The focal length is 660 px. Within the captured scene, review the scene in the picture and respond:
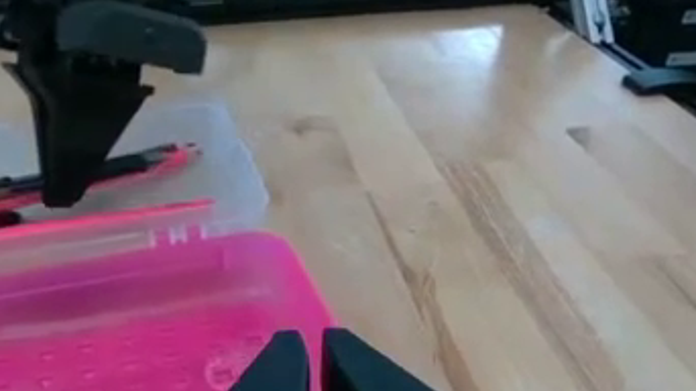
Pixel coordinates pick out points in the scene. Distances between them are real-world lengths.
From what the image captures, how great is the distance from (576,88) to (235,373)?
35.3 cm

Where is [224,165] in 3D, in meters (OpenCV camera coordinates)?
(-0.074, -0.017, 0.387)

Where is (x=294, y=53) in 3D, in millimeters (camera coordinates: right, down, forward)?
(-46, -116, 549)

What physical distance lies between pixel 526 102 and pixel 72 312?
1.109ft

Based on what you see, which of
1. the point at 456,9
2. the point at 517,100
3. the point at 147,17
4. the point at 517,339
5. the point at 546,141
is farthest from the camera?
the point at 456,9

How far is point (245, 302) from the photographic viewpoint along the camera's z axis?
11.44 inches

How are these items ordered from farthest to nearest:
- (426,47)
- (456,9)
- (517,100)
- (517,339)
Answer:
(456,9), (426,47), (517,100), (517,339)

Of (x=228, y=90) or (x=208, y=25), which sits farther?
(x=208, y=25)

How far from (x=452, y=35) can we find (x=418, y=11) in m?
0.072

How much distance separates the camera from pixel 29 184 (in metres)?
0.328

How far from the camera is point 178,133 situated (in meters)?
0.420

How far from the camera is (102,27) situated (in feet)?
0.807

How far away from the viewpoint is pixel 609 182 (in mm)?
395

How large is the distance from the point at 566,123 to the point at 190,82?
0.874ft

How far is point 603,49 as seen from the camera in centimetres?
57.4

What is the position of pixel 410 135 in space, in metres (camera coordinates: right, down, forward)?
(0.037, -0.038, 0.435)

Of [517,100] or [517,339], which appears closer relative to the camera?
[517,339]

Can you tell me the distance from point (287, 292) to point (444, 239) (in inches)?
3.64

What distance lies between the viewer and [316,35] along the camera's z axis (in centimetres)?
58.6

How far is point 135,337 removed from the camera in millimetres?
268

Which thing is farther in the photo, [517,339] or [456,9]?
[456,9]

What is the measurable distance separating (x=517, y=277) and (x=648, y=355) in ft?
0.203

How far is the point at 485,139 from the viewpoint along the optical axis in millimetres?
433
